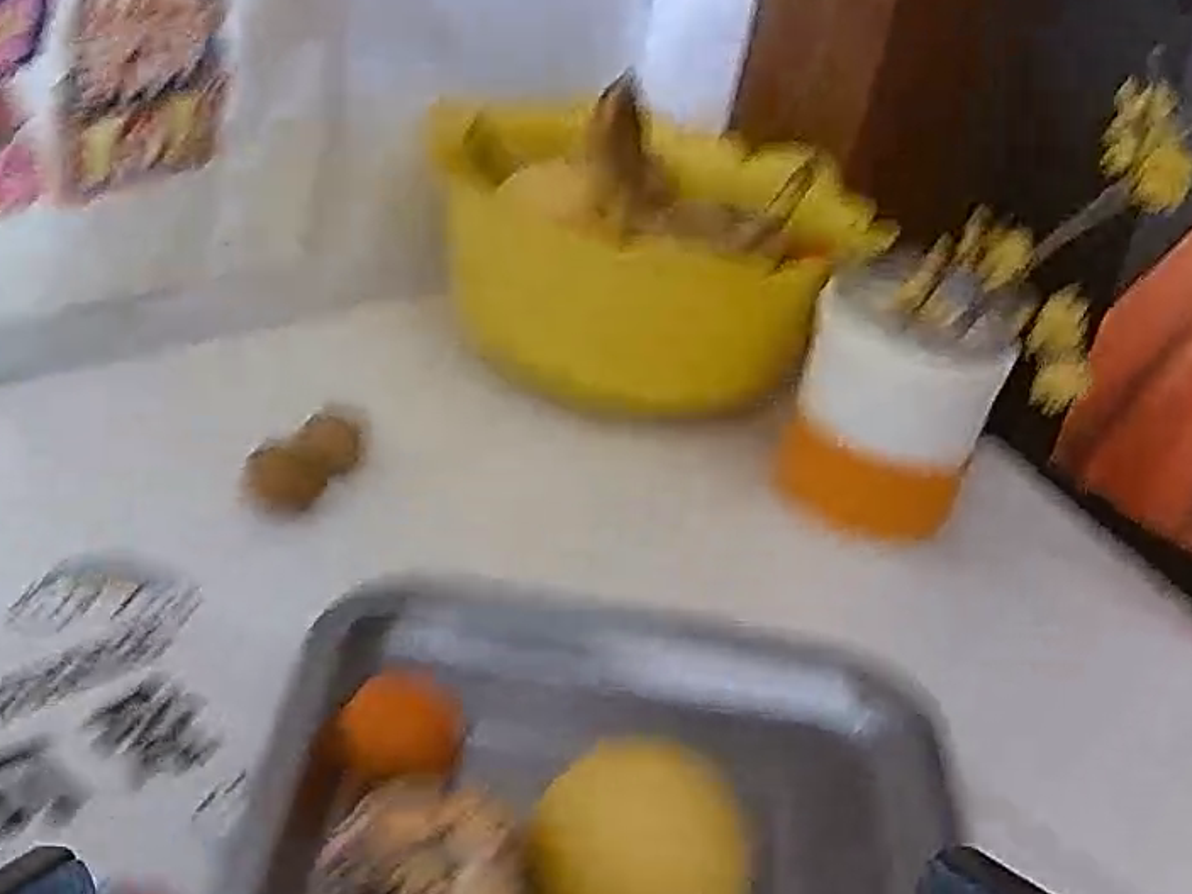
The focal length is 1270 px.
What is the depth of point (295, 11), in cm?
50.4
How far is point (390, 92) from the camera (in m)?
0.567
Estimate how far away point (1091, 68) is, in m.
0.690
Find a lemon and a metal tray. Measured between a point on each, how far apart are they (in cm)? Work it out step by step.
Lemon: pixel (641, 847), depth ~ 28.8 cm
Metal tray: pixel (845, 689), depth ~ 40.8 cm
Difference across the image ~ 8.4 cm
Depth difference = 40.8 - 28.8 = 12.0 cm
Total distance = sqrt(difference across the image**2 + depth difference**2) = sqrt(8.4**2 + 12.0**2) = 14.6 cm
